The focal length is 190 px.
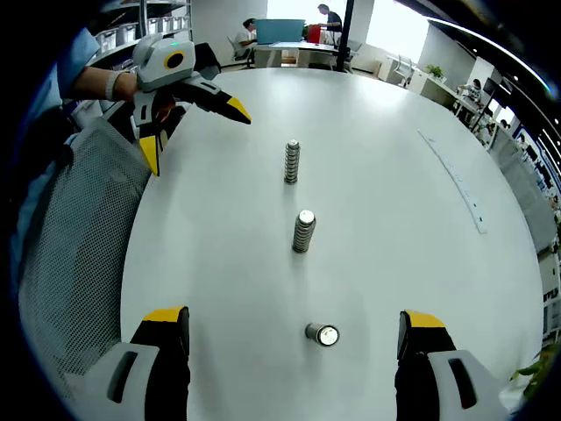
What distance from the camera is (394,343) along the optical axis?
13.9 centimetres

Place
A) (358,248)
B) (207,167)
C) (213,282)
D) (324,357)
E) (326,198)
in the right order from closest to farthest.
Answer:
1. (324,357)
2. (213,282)
3. (358,248)
4. (326,198)
5. (207,167)

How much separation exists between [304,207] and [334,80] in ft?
1.855

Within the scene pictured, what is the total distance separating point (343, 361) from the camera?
0.133m

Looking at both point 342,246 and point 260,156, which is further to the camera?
point 260,156

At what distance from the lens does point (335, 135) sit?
0.295m

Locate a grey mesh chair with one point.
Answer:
(79, 246)

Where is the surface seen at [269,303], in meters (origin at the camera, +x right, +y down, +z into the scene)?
(-0.017, 0.075, 0.161)

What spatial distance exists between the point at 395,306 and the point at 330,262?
0.294 feet

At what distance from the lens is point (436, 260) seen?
18.5 cm

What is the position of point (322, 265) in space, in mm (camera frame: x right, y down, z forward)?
(34, 43, 182)

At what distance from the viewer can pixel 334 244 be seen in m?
0.194

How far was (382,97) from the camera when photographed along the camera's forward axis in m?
0.446

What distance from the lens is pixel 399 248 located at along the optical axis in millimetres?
193

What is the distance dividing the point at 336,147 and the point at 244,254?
0.216 metres

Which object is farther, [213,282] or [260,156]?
[260,156]

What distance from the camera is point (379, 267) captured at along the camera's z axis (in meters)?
0.182

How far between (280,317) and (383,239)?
0.468 feet
